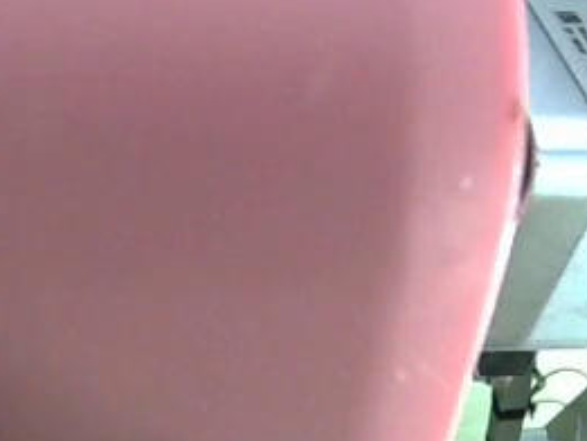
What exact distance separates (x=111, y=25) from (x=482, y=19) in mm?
19

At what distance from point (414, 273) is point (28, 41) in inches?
0.94

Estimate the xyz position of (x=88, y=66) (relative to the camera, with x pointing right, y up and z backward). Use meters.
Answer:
(-0.010, 0.008, -0.044)

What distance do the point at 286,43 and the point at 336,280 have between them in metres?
0.01

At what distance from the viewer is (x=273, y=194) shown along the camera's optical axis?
4.6 cm

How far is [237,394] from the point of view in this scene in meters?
0.05

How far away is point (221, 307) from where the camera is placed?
4.9 centimetres

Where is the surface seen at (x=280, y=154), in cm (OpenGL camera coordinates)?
(-0.1, 0.3, -4.6)

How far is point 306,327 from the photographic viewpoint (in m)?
0.05

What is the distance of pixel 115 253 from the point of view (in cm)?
4.7

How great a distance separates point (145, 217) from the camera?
46mm

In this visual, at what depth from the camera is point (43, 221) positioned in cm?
4.5

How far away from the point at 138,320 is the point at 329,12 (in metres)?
0.02

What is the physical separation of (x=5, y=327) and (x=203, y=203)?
13 mm

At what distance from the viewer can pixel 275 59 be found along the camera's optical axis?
45 mm

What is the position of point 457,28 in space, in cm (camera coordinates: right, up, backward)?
(0.8, 1.0, -4.7)

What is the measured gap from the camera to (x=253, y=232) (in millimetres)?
47
